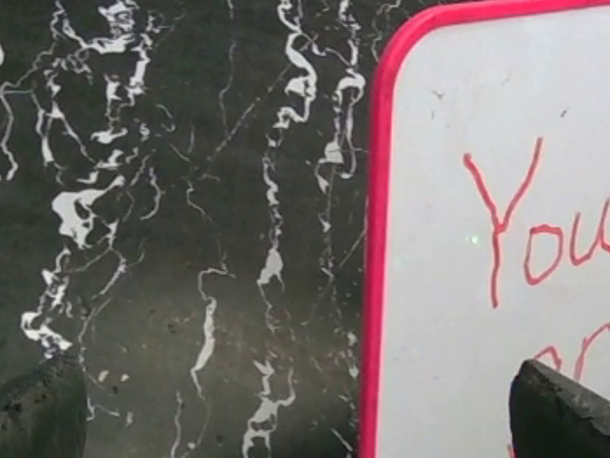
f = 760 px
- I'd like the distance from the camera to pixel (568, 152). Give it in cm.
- 29.9 cm.
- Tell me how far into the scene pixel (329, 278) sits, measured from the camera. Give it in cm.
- 49.2 cm.
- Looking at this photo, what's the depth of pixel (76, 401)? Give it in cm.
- 14.1 cm.
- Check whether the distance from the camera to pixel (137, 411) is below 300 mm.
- Nope.
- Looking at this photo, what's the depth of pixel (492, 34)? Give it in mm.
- 256 mm.
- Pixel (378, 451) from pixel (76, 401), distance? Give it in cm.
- 18.9 cm.
